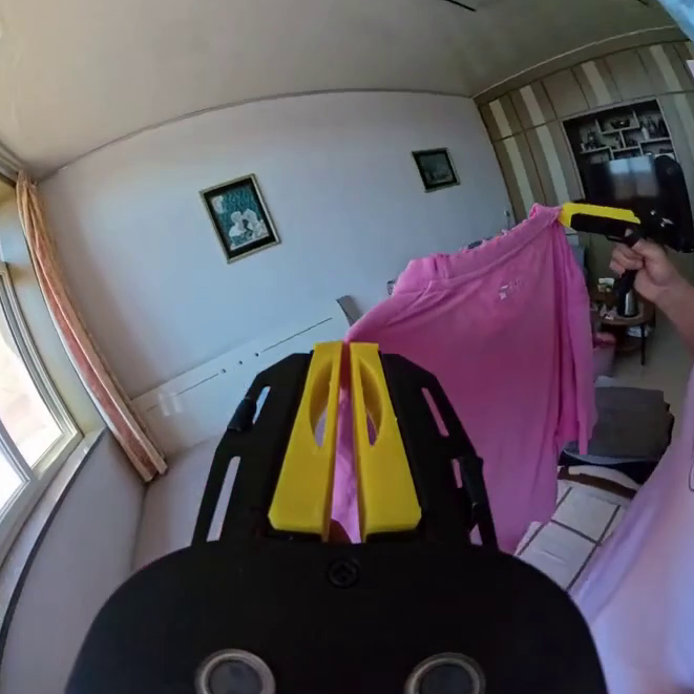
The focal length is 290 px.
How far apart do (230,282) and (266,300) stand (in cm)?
38.1

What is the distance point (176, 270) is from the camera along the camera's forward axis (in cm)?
233.6

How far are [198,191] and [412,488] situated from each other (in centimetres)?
299.9

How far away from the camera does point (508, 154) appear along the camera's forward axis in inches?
149.64

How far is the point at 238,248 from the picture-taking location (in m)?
2.552

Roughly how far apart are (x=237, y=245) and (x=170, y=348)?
3.755 ft

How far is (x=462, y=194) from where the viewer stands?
11.975ft

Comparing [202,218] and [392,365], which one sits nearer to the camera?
[392,365]

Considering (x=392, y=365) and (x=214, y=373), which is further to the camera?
(x=214, y=373)

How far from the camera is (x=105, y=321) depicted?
6.874ft

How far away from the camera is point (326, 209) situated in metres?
2.844

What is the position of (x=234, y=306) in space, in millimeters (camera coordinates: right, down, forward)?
(-1049, -385, 2620)

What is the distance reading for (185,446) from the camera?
2.540 m

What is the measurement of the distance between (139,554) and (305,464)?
2.469m

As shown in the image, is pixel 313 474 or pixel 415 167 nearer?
pixel 313 474

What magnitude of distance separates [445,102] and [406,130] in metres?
1.178

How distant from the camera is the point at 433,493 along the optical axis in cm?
6.7

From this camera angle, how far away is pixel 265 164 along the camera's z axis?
8.196ft

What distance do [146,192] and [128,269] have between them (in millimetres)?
729

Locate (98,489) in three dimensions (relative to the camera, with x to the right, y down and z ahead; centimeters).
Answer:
(-180.3, 105.2, 151.9)

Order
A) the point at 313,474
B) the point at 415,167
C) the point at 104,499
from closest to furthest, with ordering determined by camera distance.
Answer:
the point at 313,474, the point at 104,499, the point at 415,167

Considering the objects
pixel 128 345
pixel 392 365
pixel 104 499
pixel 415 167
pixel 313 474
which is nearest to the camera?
pixel 313 474

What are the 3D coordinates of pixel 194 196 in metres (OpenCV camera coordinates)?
(-1.387, -1.390, 2.286)
